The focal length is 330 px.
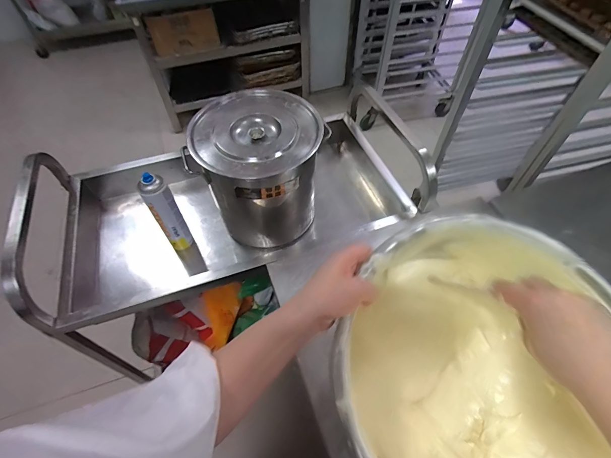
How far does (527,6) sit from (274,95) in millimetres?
836

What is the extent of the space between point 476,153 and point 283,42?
4.716ft

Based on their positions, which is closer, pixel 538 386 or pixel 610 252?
pixel 538 386

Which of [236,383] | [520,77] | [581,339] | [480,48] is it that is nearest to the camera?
[581,339]

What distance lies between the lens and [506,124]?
5.062 ft

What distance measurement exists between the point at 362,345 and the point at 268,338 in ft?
0.55

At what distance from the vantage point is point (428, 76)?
258.2cm

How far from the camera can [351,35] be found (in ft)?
8.19

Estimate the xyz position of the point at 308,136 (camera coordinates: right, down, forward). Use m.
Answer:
(0.008, -0.218, 0.786)

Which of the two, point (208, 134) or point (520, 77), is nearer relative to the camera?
point (208, 134)

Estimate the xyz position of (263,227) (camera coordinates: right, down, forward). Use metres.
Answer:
(-0.115, -0.005, 0.923)

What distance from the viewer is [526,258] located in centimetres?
44.1

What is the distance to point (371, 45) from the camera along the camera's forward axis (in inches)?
94.94

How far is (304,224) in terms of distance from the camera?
93.4cm

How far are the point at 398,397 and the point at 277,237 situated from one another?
0.57 m

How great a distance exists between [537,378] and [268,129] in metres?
0.69

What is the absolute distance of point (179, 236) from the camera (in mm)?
904

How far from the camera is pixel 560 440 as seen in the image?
1.369 feet

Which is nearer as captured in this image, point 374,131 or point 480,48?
point 480,48

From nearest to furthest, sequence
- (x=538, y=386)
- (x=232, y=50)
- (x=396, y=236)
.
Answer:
(x=396, y=236), (x=538, y=386), (x=232, y=50)

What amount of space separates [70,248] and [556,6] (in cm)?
146.7

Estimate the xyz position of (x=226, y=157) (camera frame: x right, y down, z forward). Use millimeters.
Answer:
(-182, -165, 766)

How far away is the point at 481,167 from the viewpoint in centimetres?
173.9
